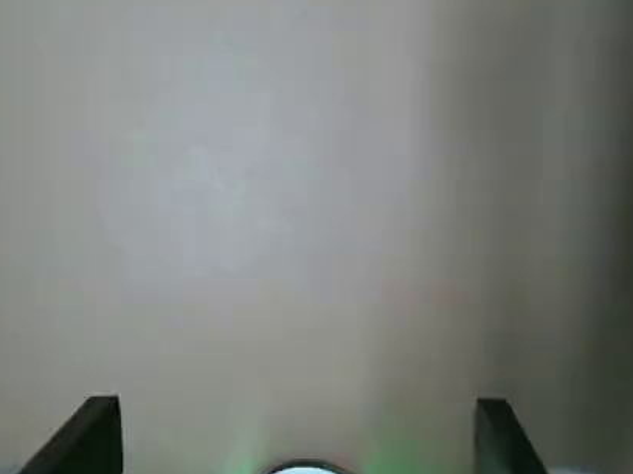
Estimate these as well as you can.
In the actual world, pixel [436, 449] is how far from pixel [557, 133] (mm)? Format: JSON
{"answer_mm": 390}

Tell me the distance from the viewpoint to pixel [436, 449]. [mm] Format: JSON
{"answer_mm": 717}

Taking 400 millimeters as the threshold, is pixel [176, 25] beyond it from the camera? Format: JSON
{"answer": true}

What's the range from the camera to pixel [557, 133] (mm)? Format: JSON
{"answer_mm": 590}

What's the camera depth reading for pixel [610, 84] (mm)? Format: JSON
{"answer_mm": 571}

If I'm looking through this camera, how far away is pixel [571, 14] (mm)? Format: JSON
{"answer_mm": 553}

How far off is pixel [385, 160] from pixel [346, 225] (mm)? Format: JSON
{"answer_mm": 80}

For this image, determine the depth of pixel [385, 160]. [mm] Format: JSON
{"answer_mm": 608}

